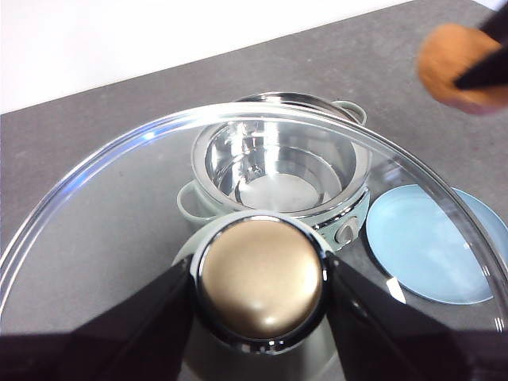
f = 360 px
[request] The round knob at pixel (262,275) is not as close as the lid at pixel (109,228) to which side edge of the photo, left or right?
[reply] left
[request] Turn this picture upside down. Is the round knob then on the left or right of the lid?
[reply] left
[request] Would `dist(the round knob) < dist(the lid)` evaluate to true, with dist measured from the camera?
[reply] yes
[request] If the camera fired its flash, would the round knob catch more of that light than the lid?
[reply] yes
